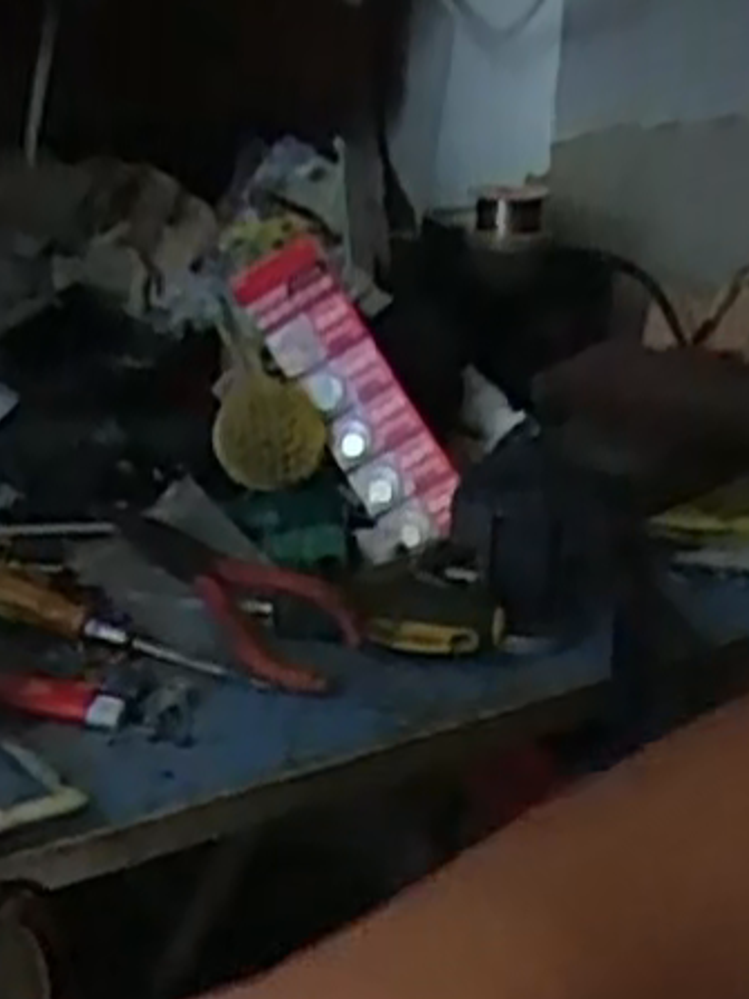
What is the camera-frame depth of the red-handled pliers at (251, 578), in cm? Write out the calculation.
Edges: (119, 530), (355, 615)
Actual span parallel to the image plane ≈ 12.2 cm
Span in the image = sqrt((355 - 119)^2 + (615 - 530)^2) = 251 px
Focal length ≈ 1600 px
Distance from the camera = focal length * actual span / span in the image = 1600 * 12.2 / 251 = 77.8 cm
